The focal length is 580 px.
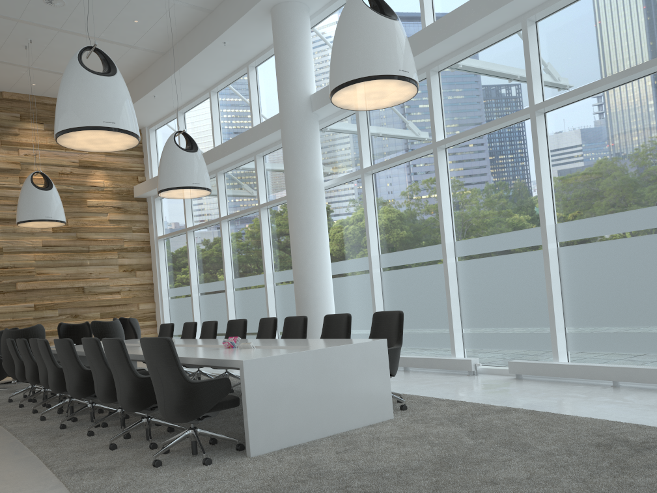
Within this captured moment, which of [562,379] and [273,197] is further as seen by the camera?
[273,197]

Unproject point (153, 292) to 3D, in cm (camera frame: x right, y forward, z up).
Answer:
(-467, 1540, -122)

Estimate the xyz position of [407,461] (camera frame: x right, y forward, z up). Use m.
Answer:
(0.53, 3.79, -1.44)

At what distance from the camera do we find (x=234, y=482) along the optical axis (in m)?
3.64

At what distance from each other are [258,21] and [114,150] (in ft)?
15.8

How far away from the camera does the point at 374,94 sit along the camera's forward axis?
5718 mm

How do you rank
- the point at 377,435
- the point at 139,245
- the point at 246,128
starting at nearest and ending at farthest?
the point at 377,435 → the point at 246,128 → the point at 139,245

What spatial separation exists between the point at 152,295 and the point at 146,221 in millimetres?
1993

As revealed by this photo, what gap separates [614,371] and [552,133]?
9.20 feet

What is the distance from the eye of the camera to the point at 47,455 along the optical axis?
484 centimetres

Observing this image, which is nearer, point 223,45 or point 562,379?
point 562,379

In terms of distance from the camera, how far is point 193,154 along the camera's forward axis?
9.45 m

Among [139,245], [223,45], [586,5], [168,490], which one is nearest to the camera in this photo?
[168,490]

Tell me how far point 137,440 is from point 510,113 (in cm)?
571

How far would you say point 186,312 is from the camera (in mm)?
14622

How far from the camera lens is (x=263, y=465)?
398 centimetres

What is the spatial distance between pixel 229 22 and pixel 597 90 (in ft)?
22.2

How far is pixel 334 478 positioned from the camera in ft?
11.6

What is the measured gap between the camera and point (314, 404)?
182 inches

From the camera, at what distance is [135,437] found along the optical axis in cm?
529

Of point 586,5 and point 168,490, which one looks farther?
point 586,5

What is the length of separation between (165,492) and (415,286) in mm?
5762

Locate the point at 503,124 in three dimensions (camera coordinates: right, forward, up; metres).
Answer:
(2.17, 7.27, 1.51)
